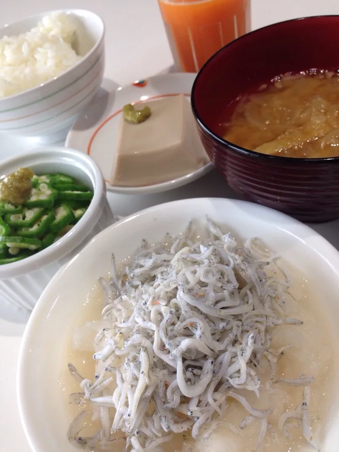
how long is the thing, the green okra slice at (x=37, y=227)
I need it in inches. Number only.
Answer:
1.1
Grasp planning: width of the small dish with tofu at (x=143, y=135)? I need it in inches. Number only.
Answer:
4.2
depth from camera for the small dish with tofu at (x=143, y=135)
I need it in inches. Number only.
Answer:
19.3
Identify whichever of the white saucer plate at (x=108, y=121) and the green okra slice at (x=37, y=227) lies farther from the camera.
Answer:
white saucer plate
